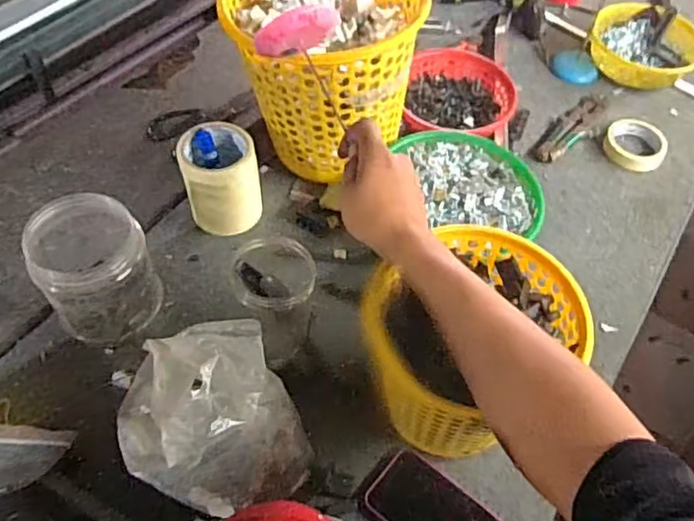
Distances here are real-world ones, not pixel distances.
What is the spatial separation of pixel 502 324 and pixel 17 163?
2.651ft

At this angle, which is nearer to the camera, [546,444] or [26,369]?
[546,444]

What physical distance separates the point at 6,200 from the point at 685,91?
107.4 centimetres

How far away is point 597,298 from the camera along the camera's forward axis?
803mm

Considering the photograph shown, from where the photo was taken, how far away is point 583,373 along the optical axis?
1.449ft

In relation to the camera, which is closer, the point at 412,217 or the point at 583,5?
the point at 412,217

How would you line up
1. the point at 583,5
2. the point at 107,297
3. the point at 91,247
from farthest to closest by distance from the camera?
1. the point at 583,5
2. the point at 91,247
3. the point at 107,297

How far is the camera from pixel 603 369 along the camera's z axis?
75.6 cm

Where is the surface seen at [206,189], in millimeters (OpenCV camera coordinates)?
(-175, -88, 783)

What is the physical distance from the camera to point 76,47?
5.444ft

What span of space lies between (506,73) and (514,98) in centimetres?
7.7

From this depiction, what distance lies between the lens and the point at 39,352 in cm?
70.5

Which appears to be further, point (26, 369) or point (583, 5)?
point (583, 5)

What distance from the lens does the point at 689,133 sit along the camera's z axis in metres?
0.984

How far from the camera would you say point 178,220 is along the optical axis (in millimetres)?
852

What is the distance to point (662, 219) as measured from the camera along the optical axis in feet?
2.894

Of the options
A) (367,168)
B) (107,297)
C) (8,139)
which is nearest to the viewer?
(367,168)

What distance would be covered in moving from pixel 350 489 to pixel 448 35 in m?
0.845

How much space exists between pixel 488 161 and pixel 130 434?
569 mm

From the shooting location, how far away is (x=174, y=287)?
769 mm

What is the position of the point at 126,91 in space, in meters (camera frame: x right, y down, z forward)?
(-0.364, -0.280, 1.045)

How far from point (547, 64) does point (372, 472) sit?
813 mm

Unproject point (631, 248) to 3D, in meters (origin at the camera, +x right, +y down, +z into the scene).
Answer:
(0.406, -0.016, 0.857)
